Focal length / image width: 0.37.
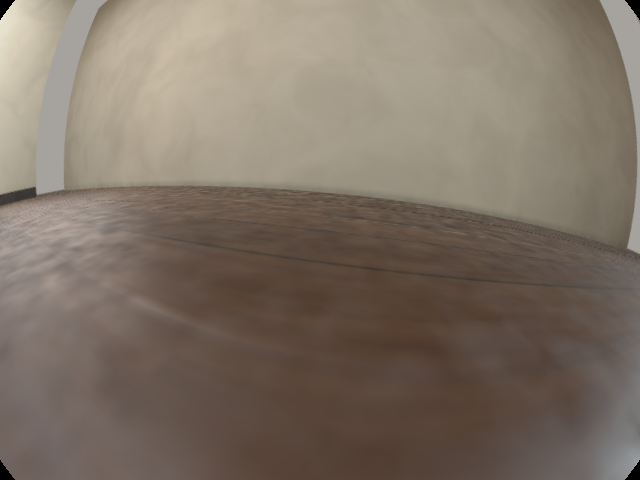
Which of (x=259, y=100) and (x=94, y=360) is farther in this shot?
(x=259, y=100)

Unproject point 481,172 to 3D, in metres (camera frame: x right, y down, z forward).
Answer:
(0.819, -0.342, 0.957)

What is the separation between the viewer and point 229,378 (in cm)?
8.4

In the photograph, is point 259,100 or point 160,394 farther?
point 259,100

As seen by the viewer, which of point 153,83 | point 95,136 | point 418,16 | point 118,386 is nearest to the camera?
point 118,386

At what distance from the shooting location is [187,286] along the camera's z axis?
155 millimetres

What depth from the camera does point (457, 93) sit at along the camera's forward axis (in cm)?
87.4

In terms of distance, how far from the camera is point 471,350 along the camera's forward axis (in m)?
0.105

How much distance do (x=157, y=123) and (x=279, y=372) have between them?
178.0cm

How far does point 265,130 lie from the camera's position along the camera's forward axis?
1103mm

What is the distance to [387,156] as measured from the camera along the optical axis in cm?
103.5

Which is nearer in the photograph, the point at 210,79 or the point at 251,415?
the point at 251,415

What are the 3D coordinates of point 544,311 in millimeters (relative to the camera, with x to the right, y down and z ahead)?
(202, 64, 134)

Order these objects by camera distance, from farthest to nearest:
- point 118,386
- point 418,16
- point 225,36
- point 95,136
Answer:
1. point 95,136
2. point 225,36
3. point 418,16
4. point 118,386

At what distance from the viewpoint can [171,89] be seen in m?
1.118

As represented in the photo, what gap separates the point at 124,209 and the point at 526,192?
171.0 centimetres

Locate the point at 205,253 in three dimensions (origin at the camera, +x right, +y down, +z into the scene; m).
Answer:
(-0.119, 0.014, 0.224)

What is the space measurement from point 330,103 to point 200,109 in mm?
786

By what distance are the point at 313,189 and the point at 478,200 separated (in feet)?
2.810

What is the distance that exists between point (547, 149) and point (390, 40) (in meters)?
1.075

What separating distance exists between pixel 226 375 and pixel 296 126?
1.171 metres

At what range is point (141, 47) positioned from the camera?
1.050m

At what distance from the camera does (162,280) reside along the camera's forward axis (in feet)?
0.514
